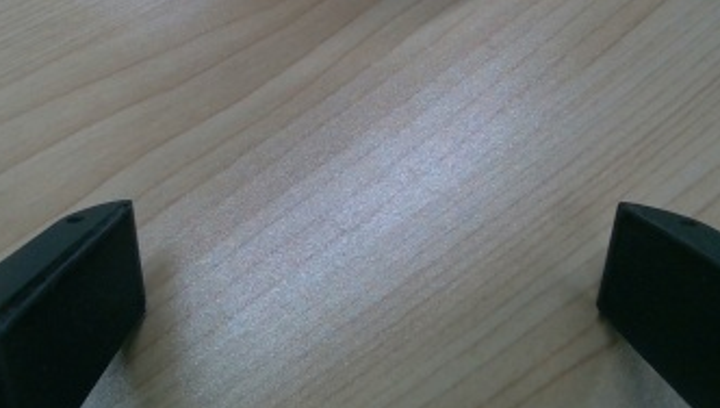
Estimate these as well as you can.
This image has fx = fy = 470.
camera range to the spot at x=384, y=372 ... 3.7 in
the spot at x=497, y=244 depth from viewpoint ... 4.2 in
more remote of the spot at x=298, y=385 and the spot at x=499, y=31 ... The spot at x=499, y=31
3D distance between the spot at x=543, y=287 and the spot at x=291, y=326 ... 2.1 in
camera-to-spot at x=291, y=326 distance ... 3.9 in
